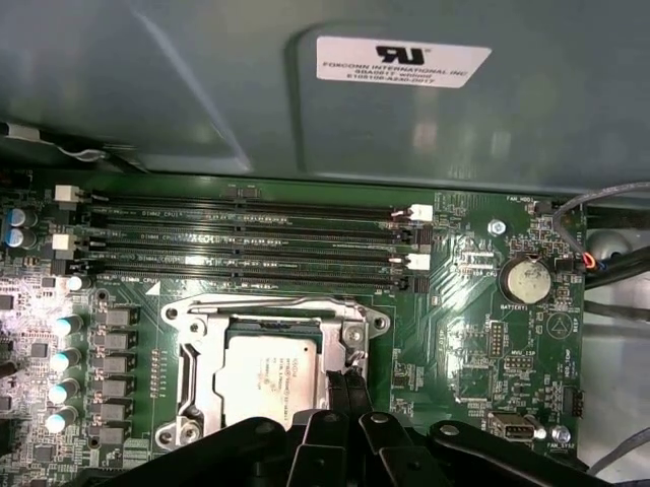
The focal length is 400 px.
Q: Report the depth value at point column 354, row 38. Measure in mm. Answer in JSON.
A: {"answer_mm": 66}
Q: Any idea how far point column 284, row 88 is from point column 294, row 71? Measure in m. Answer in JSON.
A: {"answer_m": 0.009}
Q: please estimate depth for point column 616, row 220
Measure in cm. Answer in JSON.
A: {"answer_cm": 20.4}
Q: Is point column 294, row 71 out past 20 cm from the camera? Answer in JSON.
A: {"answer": false}
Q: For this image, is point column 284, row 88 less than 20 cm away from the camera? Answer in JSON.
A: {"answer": true}
